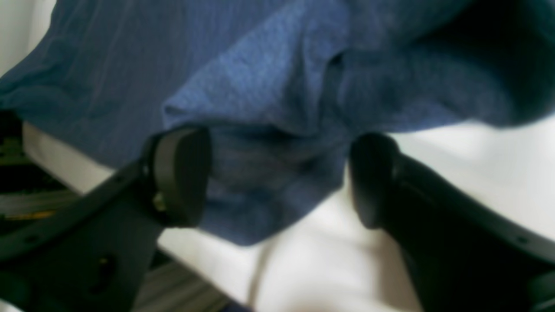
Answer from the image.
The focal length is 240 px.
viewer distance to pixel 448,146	10.8cm
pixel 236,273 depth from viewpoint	18.0cm
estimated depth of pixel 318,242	14.6cm
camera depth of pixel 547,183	9.4cm
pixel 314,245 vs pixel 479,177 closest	pixel 479,177
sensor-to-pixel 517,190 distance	10.0cm
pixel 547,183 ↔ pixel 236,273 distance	18.3cm
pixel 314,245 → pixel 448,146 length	9.1cm
